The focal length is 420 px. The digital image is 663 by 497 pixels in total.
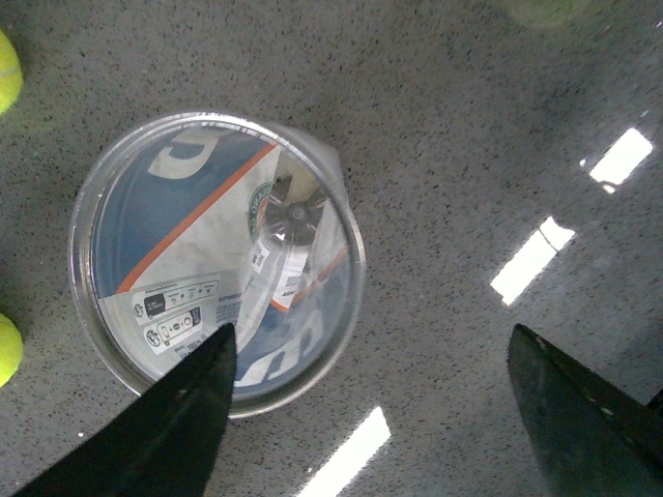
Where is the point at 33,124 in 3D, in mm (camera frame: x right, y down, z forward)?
(-216, -94, 297)

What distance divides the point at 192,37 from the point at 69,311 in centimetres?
22.4

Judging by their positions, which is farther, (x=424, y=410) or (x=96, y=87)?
(x=424, y=410)

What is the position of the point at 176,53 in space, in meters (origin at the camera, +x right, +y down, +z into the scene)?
(-0.110, -0.144, 0.293)

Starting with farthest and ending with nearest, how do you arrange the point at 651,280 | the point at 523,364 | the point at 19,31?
the point at 651,280
the point at 19,31
the point at 523,364

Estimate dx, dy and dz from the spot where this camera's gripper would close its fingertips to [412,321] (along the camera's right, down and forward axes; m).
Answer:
(0.055, 0.031, 0.221)

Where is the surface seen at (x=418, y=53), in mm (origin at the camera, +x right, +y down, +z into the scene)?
(62, -144, 293)

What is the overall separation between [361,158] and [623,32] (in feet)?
0.684

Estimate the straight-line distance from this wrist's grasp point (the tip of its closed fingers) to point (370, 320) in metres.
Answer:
0.224

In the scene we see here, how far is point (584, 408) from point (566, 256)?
0.281m

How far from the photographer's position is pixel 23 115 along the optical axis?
296 millimetres

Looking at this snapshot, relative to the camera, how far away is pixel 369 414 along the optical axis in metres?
0.334

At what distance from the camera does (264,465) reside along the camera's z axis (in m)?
0.338

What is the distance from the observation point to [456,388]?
0.331 m

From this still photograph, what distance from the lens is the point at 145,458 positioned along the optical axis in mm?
60

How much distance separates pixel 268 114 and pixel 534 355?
0.851 feet

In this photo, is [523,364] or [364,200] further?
[364,200]

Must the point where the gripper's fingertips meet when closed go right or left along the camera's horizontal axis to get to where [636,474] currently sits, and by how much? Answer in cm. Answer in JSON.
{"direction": "right", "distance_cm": 3.9}

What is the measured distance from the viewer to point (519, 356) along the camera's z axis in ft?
0.312

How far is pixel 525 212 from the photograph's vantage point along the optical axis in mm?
313

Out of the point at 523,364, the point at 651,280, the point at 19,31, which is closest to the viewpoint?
the point at 523,364

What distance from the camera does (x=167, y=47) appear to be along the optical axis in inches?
11.50

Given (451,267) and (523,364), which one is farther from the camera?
(451,267)

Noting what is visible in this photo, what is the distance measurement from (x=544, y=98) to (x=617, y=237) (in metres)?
0.122

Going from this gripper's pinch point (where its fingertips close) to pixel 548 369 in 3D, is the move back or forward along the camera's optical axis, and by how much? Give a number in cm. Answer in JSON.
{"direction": "back", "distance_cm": 1.9}

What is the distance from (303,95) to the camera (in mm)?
297

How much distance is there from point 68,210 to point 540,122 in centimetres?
35.6
